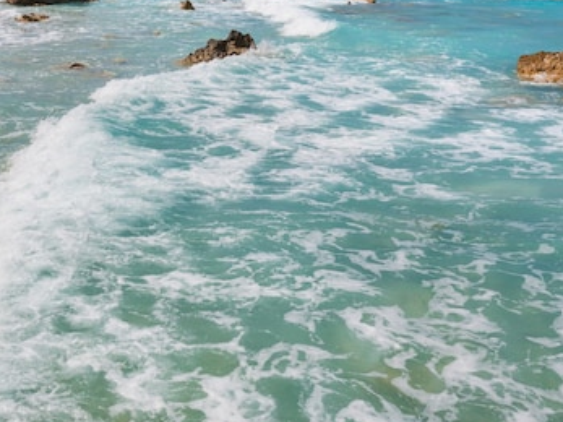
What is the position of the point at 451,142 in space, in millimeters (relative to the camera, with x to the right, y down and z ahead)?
(3658, -1476, 14683)

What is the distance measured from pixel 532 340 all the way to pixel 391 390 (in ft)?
6.25

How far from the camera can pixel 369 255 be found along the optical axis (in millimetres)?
9189

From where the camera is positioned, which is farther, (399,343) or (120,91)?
(120,91)

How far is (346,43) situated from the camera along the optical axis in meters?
29.4

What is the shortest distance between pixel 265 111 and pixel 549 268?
9.75 metres

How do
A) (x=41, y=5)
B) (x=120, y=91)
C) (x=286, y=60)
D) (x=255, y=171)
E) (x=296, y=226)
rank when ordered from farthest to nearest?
(x=41, y=5) → (x=286, y=60) → (x=120, y=91) → (x=255, y=171) → (x=296, y=226)

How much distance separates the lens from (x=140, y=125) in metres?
15.0

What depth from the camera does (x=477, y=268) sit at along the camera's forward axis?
8.87 m

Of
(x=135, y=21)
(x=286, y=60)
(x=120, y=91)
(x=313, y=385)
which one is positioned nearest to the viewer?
(x=313, y=385)

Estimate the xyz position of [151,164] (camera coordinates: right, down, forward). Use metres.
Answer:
(-2.39, -0.85, 12.52)

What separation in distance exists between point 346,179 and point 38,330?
659cm

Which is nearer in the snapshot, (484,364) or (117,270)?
(484,364)

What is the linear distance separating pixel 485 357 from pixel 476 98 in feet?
44.6

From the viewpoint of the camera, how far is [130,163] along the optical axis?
12.5 meters

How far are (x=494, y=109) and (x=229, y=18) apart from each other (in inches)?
910

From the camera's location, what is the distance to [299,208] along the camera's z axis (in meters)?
10.8

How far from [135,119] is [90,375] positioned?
32.7 ft

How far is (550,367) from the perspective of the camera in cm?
680

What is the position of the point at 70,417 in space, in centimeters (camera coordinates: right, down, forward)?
(-183, 180, 581)

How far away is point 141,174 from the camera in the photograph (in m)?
11.9

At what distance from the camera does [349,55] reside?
26.3 metres
